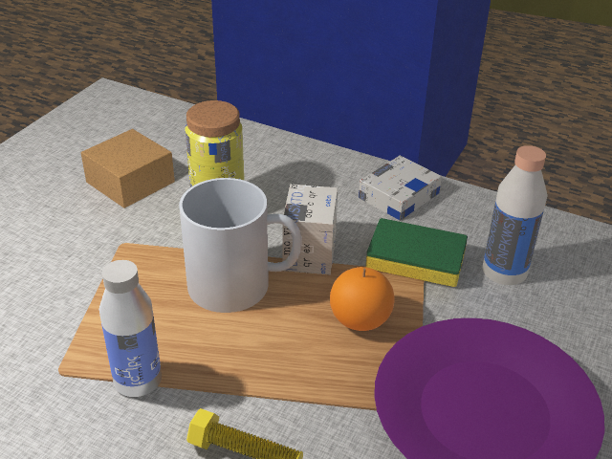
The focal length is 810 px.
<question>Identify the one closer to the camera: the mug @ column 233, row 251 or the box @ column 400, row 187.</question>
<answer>The mug.</answer>
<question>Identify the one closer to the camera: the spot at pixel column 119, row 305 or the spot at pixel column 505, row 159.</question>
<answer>The spot at pixel column 119, row 305.</answer>
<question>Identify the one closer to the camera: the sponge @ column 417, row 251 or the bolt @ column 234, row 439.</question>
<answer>The bolt.</answer>
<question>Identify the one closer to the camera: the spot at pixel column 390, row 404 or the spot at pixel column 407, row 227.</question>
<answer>The spot at pixel column 390, row 404.</answer>
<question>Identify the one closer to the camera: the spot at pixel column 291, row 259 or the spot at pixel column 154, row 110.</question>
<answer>The spot at pixel column 291, row 259.</answer>
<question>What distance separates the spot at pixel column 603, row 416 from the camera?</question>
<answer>0.741 meters.</answer>
